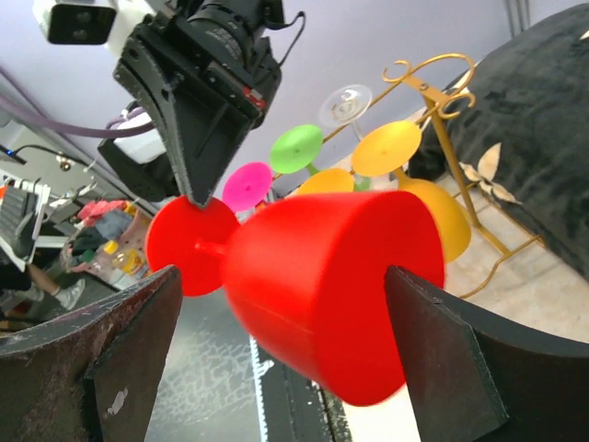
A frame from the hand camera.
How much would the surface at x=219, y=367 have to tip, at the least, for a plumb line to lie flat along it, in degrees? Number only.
90
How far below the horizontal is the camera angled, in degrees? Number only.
41
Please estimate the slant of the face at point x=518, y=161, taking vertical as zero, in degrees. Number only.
32
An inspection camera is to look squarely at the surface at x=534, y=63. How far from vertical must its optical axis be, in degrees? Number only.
11
